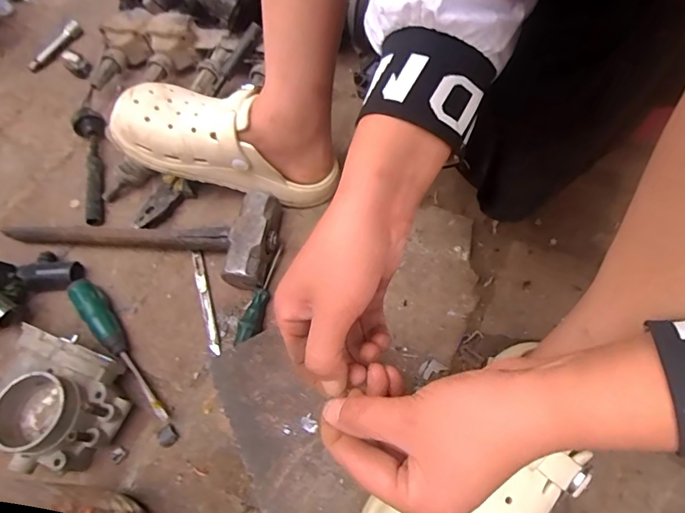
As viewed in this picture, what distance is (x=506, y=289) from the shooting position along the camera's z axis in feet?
1.572

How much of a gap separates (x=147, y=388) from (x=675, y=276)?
44.6 centimetres

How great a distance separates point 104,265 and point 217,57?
320 mm

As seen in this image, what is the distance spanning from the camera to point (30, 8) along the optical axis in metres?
0.814

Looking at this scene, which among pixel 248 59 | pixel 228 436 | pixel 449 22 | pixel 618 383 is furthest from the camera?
pixel 248 59

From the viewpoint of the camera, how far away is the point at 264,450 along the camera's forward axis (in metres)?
0.367

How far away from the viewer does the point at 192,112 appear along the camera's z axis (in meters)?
0.495

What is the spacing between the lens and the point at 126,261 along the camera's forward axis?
54.1 centimetres

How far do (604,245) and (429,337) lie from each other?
0.223m

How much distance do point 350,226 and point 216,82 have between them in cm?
45.7

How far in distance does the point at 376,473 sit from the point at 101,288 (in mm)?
419

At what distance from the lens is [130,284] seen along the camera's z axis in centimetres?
52.5

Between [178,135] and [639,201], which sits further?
[178,135]

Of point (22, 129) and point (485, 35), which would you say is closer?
point (485, 35)

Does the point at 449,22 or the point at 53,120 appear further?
the point at 53,120

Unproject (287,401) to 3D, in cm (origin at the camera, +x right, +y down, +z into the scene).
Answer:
(-4.6, 12.4, 38.5)

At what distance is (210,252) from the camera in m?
0.532

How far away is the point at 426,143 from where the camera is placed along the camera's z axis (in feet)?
0.884

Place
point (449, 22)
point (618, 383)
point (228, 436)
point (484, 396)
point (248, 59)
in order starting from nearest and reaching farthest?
point (618, 383), point (484, 396), point (449, 22), point (228, 436), point (248, 59)

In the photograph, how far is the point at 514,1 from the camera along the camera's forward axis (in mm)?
272

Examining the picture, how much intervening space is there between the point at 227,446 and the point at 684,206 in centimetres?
40.5

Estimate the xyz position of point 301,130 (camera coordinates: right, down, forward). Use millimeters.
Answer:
(-43, -135, 484)

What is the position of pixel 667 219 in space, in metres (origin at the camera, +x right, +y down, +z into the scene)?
(0.153, -0.018, 0.204)
